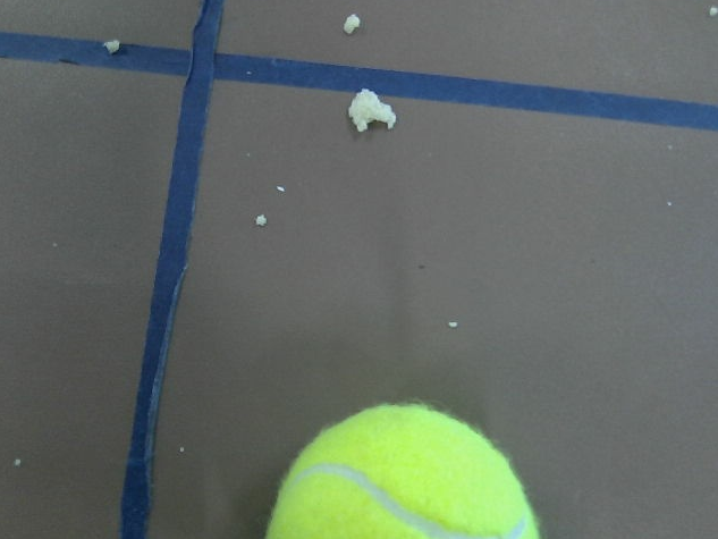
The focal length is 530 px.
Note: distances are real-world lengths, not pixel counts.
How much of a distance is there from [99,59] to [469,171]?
0.455 ft

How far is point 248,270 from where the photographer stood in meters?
0.180

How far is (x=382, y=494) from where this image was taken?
12.3cm

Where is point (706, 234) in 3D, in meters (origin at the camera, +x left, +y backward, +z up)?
(-0.123, -0.186, 0.012)

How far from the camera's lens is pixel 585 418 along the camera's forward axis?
0.176 m

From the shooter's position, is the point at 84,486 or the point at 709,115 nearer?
the point at 84,486

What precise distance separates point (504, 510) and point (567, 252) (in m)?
0.094

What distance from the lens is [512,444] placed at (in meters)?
0.174

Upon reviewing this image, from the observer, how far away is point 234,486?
0.170 meters

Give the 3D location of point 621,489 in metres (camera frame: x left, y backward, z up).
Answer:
(-0.086, -0.173, -0.073)

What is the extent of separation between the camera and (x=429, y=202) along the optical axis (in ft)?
0.607

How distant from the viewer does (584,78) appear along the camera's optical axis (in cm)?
19.3

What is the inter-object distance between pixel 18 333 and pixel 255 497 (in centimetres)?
9.6

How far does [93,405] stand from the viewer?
173 mm

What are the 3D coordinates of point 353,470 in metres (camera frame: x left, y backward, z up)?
(0.001, -0.129, -0.049)

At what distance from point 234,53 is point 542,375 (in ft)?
0.514

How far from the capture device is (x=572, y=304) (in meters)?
0.181

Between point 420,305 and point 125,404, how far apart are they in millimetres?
103

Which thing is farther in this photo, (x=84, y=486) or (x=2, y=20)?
(x=2, y=20)

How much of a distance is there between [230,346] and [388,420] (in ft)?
0.211
